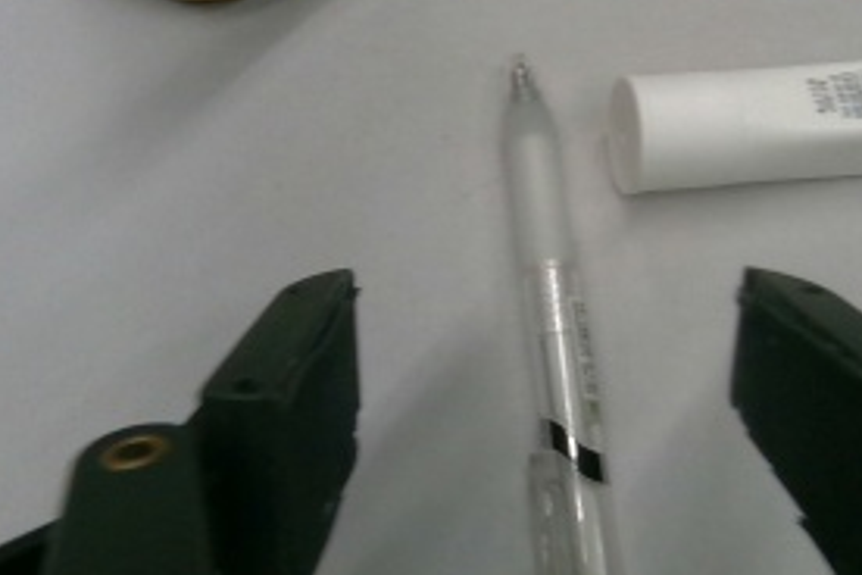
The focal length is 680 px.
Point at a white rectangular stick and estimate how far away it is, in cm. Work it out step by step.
Location: (826, 120)
Endpoints: (826, 63), (834, 175)
Span in pixels = √((834 − 826)² + (175 − 63)²) = 112 px
Real span ≈ 2.3 cm
Distance = focal length × real span ÷ span in pixels = 680 × 2.3 ÷ 112 = 14.0 cm
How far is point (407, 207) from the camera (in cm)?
15.0
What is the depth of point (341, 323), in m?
0.09
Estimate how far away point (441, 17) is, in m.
0.17
